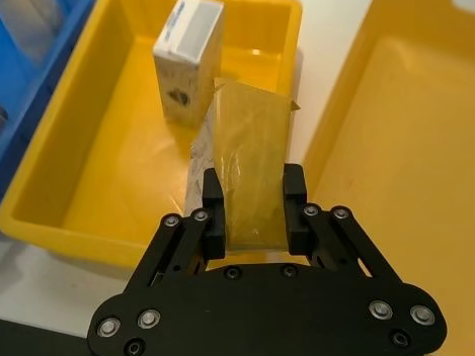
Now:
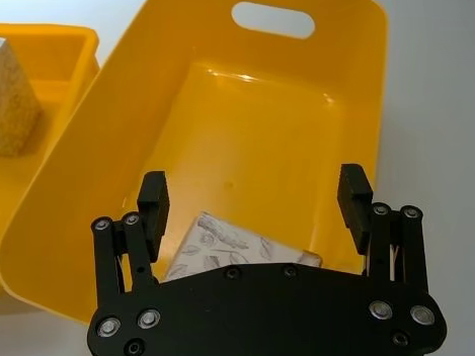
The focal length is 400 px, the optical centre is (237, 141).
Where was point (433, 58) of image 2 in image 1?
out of view
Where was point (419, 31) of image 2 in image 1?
out of view
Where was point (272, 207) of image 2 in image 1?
out of view
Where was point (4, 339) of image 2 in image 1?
hidden
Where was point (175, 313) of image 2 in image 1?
on the gripper
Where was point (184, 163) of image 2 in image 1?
[378, 155]
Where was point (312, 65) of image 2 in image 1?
out of view
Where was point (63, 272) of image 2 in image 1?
hidden
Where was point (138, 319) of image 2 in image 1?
on the gripper
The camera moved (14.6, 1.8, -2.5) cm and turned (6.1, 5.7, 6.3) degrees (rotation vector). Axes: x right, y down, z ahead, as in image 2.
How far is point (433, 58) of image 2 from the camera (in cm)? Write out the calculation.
In image 1: out of view, so can't triangulate
Depth by eye ~ 49.3 cm
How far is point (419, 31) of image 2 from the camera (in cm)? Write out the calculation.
In image 1: out of view, so can't triangulate
Depth by eye ~ 51.6 cm
